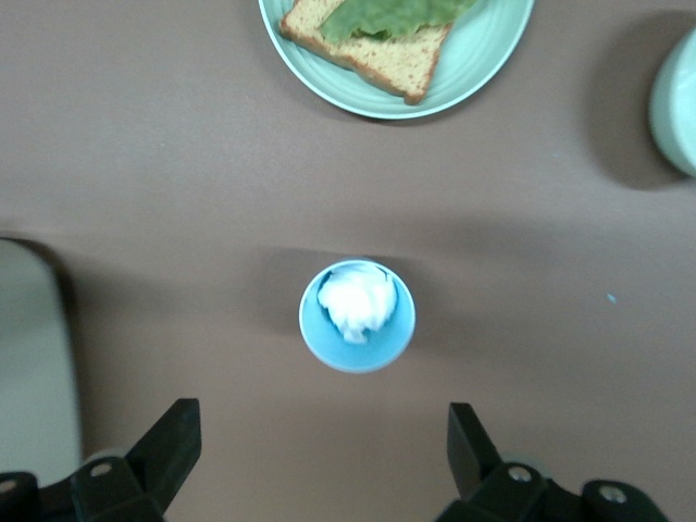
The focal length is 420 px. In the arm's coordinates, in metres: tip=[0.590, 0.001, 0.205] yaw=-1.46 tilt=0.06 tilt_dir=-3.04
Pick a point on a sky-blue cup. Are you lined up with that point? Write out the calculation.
Sky-blue cup: pixel (387, 343)
Going straight down, the gripper lands at: (338, 315)
Gap right in the image ~ 0.035 m
Gap up in the image ~ -0.016 m
Image right, in the arm's axes = (cos(yaw), sin(yaw)) = (cos(-1.46), sin(-1.46)) = (0.111, -0.994)
Image up, in the arm's axes = (-sin(yaw), cos(yaw)) = (0.994, 0.111)
Move = gap right * image right + gap up * image up = 0.035 * (0.111, -0.994) + (-0.016) * (0.994, 0.111) = (-0.012, -0.037) m
Goal = tip + move = (0.590, 0.001) + (-0.012, -0.037) = (0.578, -0.036) m
Distance to move = sqrt((-0.012)**2 + (-0.037)**2) = 0.039 m
Lined up (within 0.02 m)? 0.039 >= 0.02, so no
